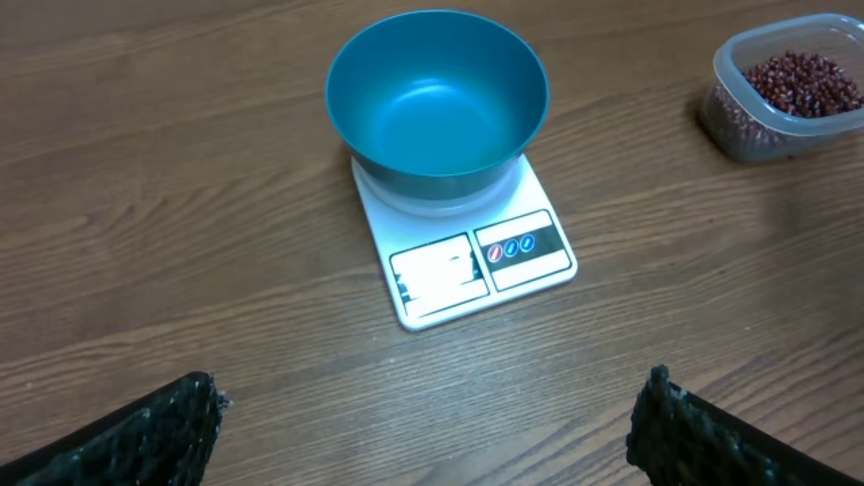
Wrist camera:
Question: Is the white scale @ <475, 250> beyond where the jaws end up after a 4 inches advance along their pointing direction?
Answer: Yes.

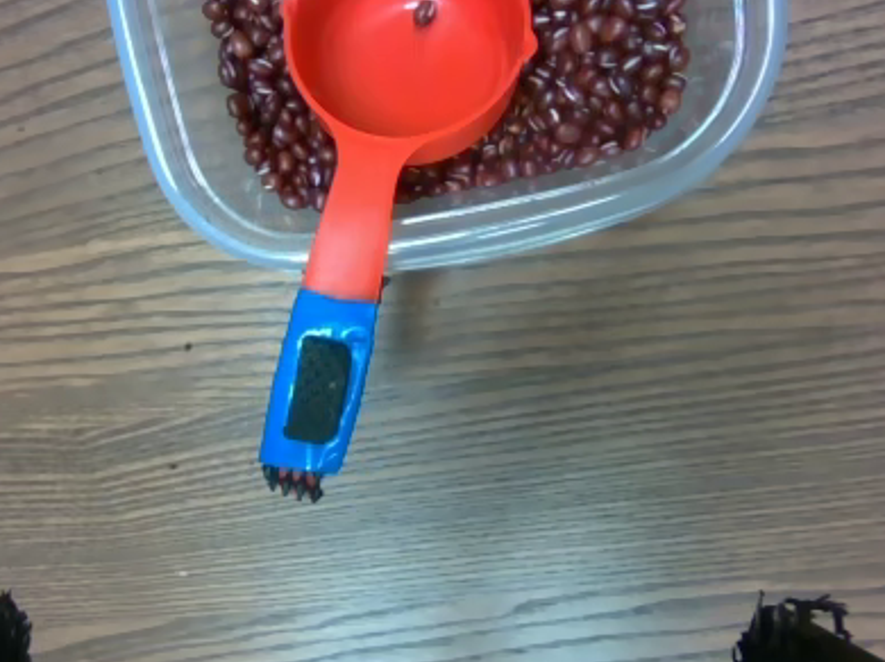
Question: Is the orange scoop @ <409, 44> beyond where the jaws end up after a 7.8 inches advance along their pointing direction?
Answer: No.

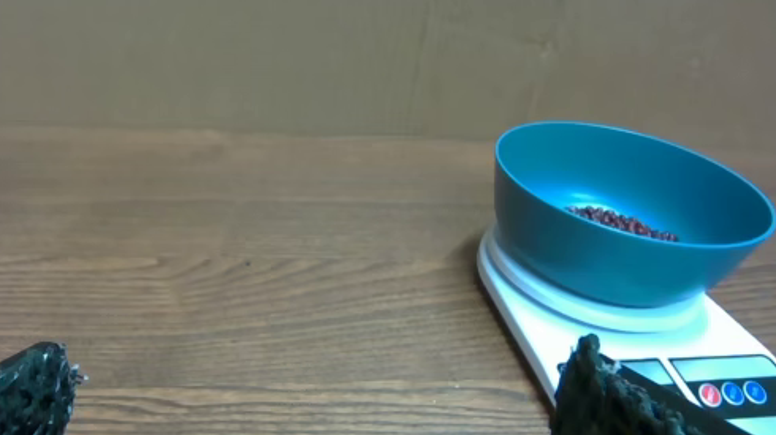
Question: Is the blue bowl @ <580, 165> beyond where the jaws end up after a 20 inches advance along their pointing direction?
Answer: No.

